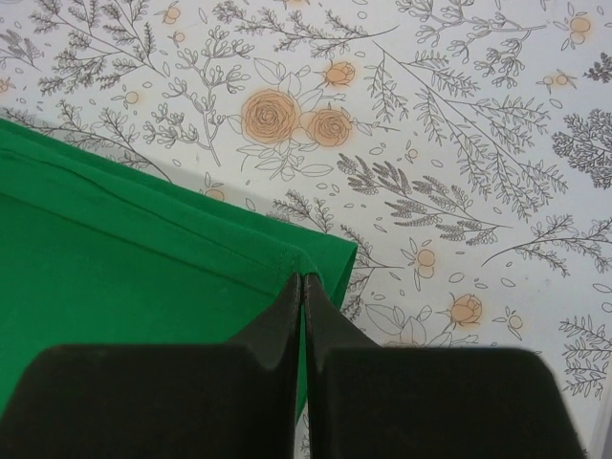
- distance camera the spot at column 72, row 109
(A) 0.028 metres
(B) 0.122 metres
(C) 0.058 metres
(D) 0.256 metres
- (D) 0.256 metres
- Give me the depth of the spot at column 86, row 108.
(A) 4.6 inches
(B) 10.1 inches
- (B) 10.1 inches
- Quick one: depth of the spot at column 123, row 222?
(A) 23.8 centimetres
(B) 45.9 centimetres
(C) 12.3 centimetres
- (A) 23.8 centimetres
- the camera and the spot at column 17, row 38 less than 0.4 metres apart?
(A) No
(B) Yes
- (B) Yes
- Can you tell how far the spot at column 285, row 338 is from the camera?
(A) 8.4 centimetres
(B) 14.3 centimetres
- (A) 8.4 centimetres
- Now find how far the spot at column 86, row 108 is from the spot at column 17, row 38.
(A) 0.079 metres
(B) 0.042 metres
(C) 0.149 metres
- (A) 0.079 metres
